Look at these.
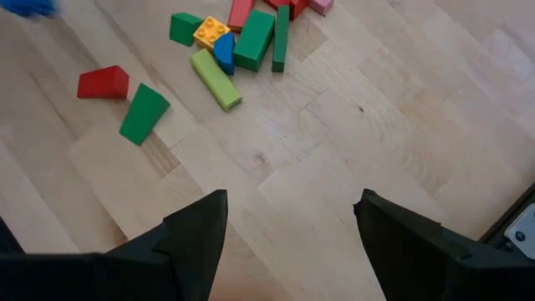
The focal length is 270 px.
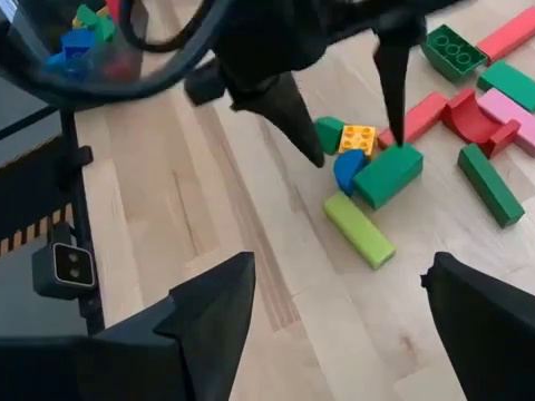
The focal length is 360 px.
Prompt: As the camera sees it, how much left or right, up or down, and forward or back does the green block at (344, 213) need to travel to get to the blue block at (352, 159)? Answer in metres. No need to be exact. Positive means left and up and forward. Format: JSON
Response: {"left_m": -0.01, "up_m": 0.05, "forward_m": 0.01}

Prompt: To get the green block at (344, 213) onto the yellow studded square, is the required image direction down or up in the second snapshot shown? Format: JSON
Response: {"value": "up"}

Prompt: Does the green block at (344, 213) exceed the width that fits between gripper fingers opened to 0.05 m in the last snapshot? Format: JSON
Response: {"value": false}

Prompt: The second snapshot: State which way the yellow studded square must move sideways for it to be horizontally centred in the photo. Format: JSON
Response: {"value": "left"}

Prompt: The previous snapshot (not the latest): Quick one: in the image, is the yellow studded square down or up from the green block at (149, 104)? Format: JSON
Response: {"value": "up"}

